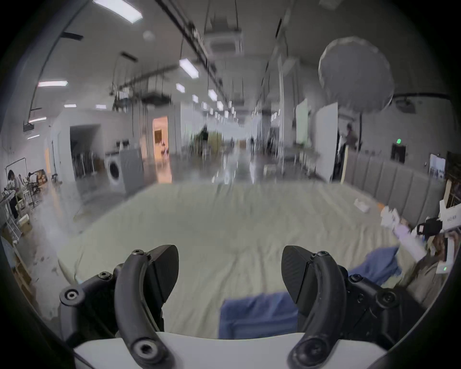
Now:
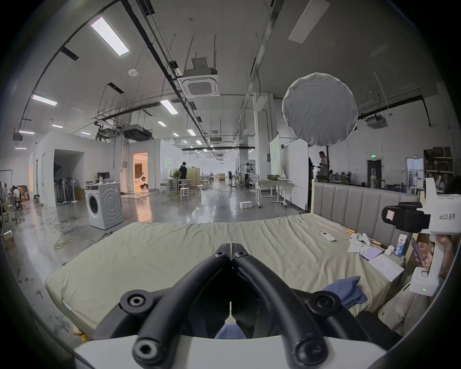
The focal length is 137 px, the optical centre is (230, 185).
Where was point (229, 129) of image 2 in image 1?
[252, 93]
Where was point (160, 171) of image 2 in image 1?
[181, 136]
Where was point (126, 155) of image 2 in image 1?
[145, 121]
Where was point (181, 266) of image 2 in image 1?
[219, 223]
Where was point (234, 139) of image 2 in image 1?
[257, 103]
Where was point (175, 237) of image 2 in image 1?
[207, 194]
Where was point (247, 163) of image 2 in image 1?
[270, 129]
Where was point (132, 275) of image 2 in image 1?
[161, 235]
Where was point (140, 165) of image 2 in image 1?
[159, 131]
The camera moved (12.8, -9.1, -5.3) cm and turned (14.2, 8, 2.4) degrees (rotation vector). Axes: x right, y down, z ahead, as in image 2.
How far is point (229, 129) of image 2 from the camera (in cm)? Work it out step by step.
Match in image 1: (252, 93)
Lens distortion: too large to triangulate
Depth by eye ≈ 858.0 cm
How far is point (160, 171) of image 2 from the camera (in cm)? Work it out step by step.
Match in image 1: (181, 136)
Lens distortion: too large to triangulate
Depth by eye ≈ 684.4 cm
